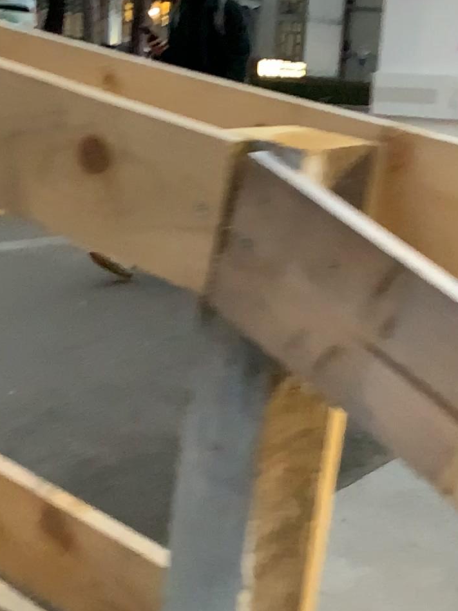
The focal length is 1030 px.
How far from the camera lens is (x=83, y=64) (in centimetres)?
101

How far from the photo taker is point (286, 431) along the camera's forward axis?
888mm

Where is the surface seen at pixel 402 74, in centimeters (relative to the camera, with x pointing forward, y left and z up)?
(354, -61, 81)

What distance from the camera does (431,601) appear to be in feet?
7.19

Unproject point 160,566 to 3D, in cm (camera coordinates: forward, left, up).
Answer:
(108, 7, -27)

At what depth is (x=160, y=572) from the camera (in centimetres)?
108

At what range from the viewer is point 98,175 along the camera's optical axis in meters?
0.85

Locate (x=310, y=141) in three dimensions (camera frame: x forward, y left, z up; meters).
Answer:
(0.80, -0.06, 0.13)

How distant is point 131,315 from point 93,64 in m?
3.12

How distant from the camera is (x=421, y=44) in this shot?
3.48 metres

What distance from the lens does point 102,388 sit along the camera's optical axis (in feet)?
11.2

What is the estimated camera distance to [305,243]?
2.49ft

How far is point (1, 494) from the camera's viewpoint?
1.30 metres
